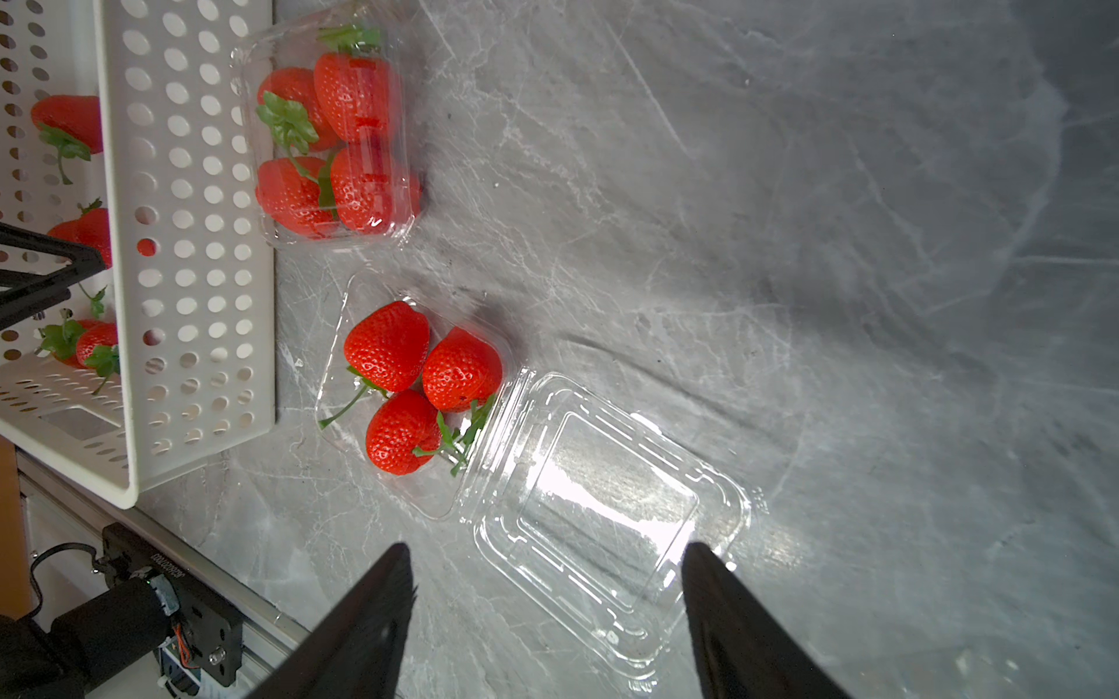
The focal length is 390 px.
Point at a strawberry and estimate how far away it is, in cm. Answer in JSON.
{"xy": [402, 430], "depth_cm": 20.3}
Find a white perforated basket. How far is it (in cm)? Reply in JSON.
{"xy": [141, 52], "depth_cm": 18.7}
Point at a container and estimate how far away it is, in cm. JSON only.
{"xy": [584, 501], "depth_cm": 20.2}
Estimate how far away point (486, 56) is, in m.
0.193
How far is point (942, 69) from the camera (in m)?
0.133
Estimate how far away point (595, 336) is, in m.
0.189
